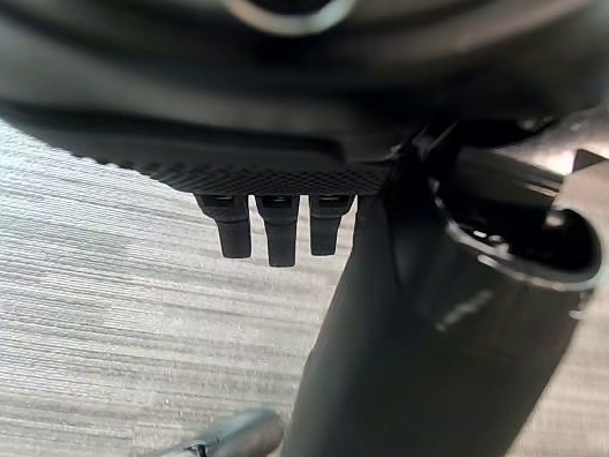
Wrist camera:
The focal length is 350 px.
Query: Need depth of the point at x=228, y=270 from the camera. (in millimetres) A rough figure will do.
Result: 582
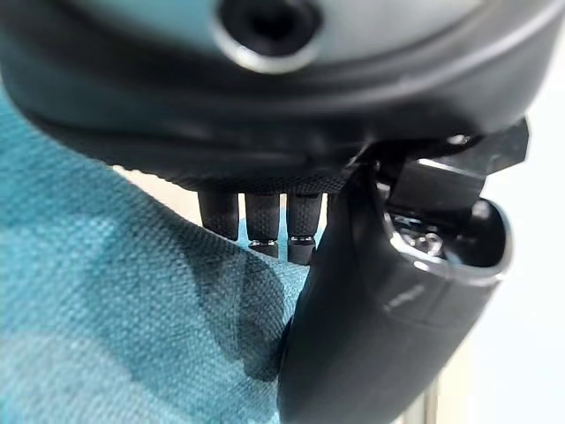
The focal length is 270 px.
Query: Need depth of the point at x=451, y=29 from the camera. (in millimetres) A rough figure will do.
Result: 43
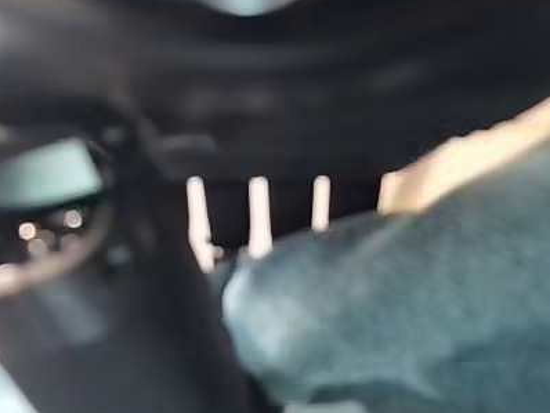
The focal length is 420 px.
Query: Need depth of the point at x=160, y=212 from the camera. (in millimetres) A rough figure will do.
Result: 62
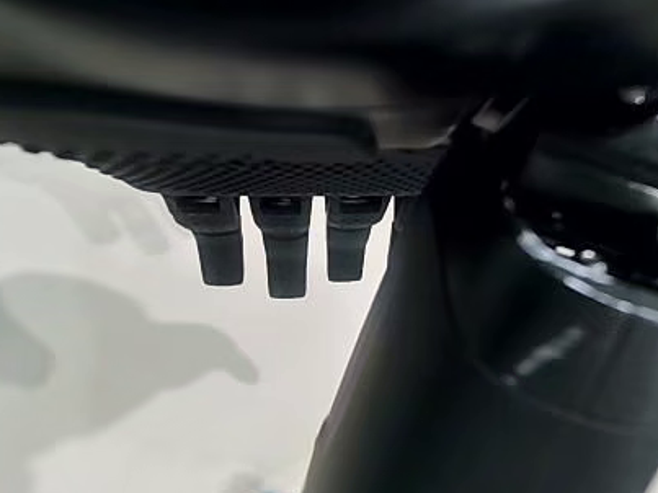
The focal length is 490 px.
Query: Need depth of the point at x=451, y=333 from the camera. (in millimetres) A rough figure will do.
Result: 67
